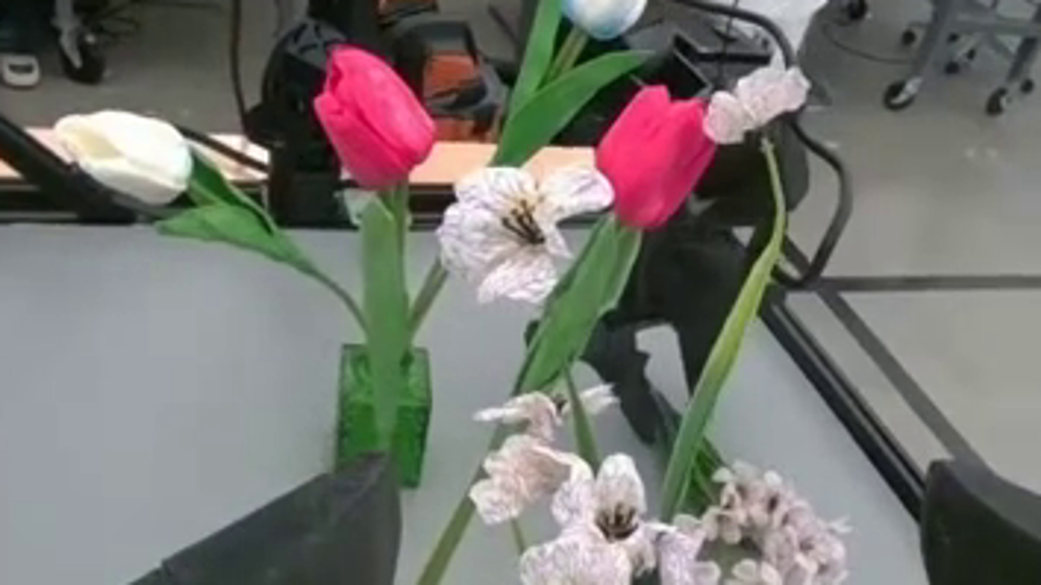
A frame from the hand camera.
Next, the distance between the big green leaf seen at column 536, row 119 and the pink-red tulip seen at column 369, row 110. Tell me briefly. -> roughly 7.3 in
How far off is the big green leaf seen at column 536, row 119 from whoever took this picture? Tell me briefly. -> Estimated at 18.9 in.
Ignore everything else; how wide is the pink-red tulip seen at column 369, row 110? Tell me briefly. -> Probably around 1.6 in.
